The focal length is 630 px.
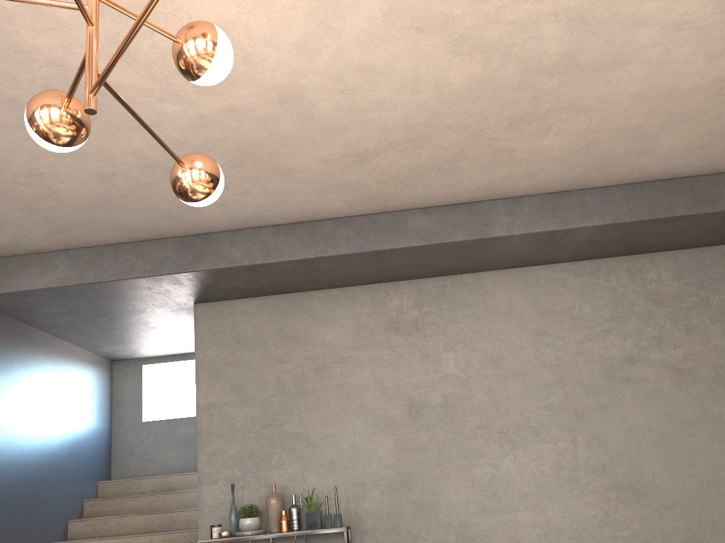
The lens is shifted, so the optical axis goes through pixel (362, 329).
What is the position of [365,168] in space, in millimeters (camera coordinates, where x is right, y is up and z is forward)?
(21, 1033, 4030)

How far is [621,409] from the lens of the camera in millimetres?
4901

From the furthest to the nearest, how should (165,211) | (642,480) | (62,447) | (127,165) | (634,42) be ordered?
(62,447) → (642,480) → (165,211) → (127,165) → (634,42)

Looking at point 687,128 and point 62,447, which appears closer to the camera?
point 687,128

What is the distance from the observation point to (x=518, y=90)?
3.38 metres

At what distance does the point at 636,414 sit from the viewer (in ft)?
16.0

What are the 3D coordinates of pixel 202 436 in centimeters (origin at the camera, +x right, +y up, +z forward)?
(-130, -88, 510)

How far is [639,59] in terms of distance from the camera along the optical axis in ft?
10.6

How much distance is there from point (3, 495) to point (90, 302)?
1.66 meters

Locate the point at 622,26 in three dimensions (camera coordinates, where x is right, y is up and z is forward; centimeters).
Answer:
(123, 144, 297)

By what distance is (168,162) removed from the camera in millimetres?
3755

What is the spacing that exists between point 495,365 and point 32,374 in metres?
4.00

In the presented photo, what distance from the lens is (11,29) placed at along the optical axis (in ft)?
8.67

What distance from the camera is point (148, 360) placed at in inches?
278

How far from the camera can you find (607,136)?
3926 millimetres

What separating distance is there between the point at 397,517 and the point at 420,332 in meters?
1.48

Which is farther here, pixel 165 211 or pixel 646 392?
pixel 646 392

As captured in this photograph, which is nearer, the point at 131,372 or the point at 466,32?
the point at 466,32

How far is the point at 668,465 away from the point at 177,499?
4.37 metres

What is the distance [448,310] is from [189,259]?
2.11m

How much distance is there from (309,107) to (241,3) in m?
0.79

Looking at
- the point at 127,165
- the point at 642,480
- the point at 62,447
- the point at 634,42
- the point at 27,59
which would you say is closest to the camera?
the point at 27,59

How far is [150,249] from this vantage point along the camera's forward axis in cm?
474
